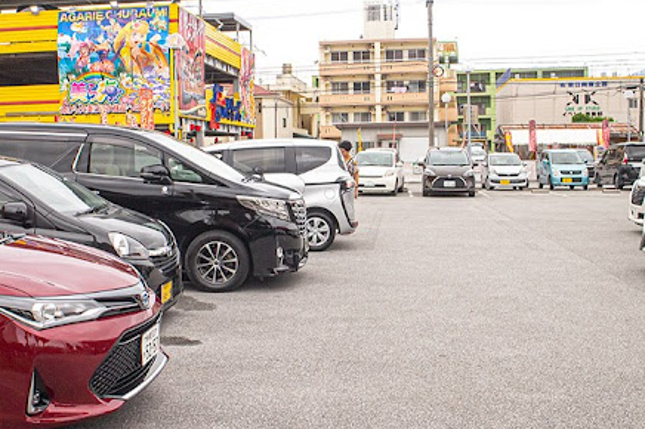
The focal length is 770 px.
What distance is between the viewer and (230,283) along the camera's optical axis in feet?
28.1

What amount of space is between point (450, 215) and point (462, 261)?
26.5 ft

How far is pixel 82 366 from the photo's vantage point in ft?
12.8

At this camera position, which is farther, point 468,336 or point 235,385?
point 468,336

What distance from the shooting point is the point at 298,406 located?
15.7 feet

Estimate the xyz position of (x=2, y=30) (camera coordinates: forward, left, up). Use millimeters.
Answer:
(28010, 12004, 6898)

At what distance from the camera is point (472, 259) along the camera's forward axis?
36.9 feet

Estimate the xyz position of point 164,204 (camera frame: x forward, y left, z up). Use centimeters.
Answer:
(841, 174, 11)

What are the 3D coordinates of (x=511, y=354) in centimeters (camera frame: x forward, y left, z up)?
(603, -143, -106)

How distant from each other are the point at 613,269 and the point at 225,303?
208 inches

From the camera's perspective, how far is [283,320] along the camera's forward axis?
23.7 feet

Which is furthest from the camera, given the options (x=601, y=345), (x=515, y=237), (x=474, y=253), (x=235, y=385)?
(x=515, y=237)

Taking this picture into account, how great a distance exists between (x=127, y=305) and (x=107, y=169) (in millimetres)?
4741

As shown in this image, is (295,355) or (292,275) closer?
(295,355)

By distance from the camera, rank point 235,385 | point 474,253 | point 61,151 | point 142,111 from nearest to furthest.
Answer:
point 235,385, point 61,151, point 474,253, point 142,111

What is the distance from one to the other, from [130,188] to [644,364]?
17.7 feet

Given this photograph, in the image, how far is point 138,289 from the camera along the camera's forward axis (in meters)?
4.41

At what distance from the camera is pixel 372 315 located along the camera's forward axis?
746cm

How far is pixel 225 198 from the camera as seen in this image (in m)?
8.37

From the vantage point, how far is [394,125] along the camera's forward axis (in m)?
69.6

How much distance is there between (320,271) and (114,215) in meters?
3.81

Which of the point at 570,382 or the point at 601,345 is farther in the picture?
the point at 601,345

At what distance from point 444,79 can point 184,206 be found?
220 ft
